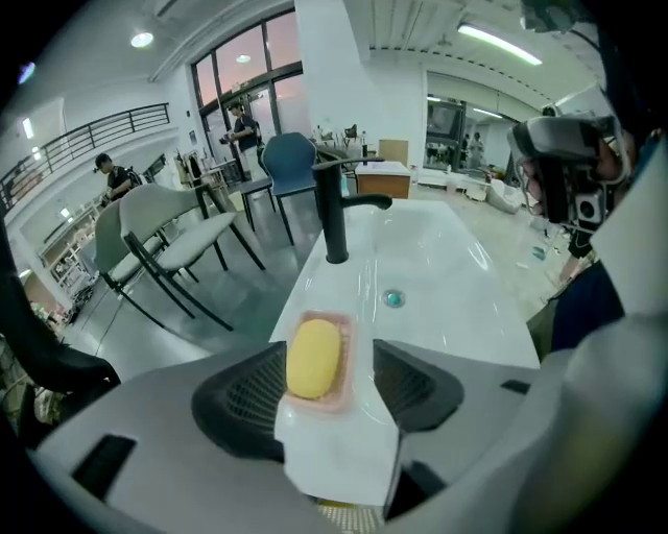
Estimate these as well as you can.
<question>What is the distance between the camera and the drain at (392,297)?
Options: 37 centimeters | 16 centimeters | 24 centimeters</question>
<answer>37 centimeters</answer>
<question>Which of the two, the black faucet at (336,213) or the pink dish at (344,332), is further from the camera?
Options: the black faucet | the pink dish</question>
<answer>the black faucet</answer>
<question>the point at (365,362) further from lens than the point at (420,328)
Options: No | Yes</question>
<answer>No</answer>
